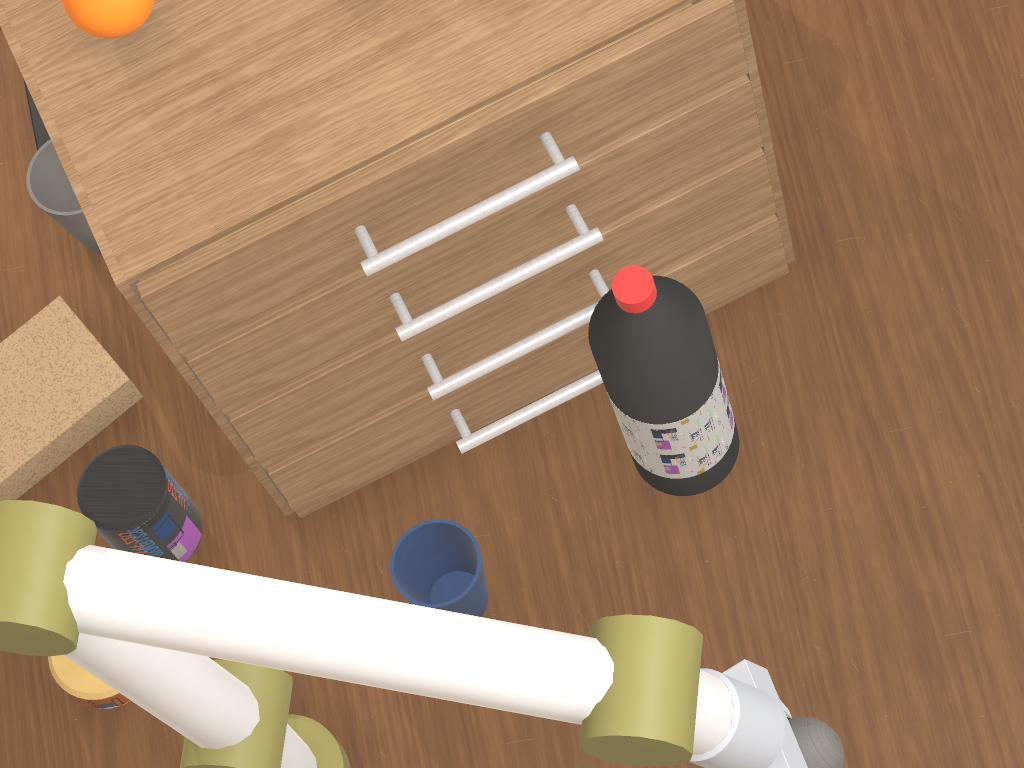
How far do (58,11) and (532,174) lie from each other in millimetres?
355

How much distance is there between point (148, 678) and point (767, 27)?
85.9 centimetres

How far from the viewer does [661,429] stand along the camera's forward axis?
2073 millimetres

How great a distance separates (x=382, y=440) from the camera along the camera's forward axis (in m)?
2.19

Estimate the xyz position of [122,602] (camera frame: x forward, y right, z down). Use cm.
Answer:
(170.3, -24.2, 13.6)

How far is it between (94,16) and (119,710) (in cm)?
61.9

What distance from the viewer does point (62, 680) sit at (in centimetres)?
220.0

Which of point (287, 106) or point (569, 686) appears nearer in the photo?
point (569, 686)

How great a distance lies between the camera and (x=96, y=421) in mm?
2304

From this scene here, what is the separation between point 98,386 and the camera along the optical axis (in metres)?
2.29

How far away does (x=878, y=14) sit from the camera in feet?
7.69

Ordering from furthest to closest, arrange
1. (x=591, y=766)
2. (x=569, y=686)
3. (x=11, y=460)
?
(x=11, y=460)
(x=591, y=766)
(x=569, y=686)

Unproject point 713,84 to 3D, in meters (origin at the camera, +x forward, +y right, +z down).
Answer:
(1.941, 0.143, -0.212)

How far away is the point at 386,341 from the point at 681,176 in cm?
25.3

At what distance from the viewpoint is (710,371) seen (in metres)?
2.04

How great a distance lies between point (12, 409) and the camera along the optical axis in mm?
2297

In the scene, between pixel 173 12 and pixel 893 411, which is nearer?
pixel 173 12
